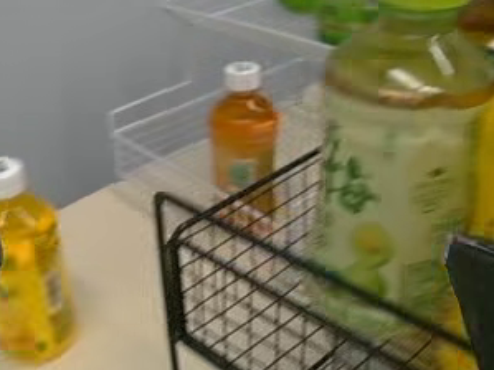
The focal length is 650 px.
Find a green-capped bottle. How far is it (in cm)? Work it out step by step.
Position in the image: (407, 85)
Endpoints: (324, 106), (471, 139)
Size in the image = √((471 − 324)² + (139 − 106)²) = 151 px
Real size ≈ 5.2 cm
Distance = focal length × real size / size in the image = 650 × 5.2 / 151 = 22.4 cm
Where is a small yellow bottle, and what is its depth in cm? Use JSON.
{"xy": [32, 319], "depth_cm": 46.7}
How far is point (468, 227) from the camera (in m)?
0.248
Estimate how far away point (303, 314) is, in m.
0.262
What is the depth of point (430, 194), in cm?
23.0
